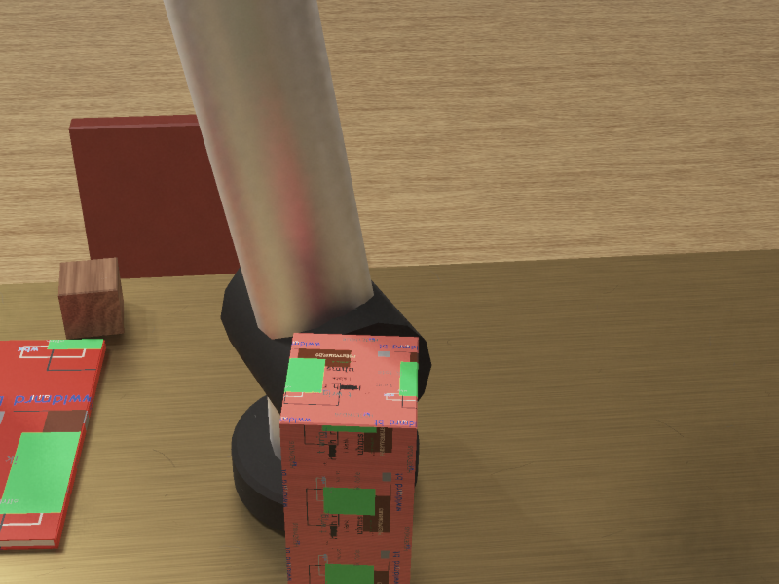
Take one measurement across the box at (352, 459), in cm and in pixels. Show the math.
True size ≈ 6.9 cm
Edge pixels: (281, 457), (415, 462)
Apparent size = √((415 − 281)² + (462 − 457)²) = 134 px
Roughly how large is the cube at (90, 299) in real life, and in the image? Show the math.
True size ≈ 6.4 cm
Edge pixels: (87, 259), (94, 336)
Apparent size = √((94 − 87)² + (336 − 259)²) = 77 px
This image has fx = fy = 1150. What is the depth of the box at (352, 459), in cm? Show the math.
Depth = focal length × true size ÷ apparent size = 1150 × 6.9 ÷ 134 = 59.2 cm
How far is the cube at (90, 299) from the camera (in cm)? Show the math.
Depth = focal length × true size ÷ apparent size = 1150 × 6.4 ÷ 77 = 95.6 cm
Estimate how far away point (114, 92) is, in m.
3.204
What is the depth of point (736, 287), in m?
1.019
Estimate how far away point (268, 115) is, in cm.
59.6
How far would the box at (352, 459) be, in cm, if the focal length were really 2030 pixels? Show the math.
Depth = focal length × true size ÷ apparent size = 2030 × 6.9 ÷ 134 = 104.5 cm
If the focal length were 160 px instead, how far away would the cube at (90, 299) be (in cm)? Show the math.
Depth = focal length × true size ÷ apparent size = 160 × 6.4 ÷ 77 = 13.3 cm
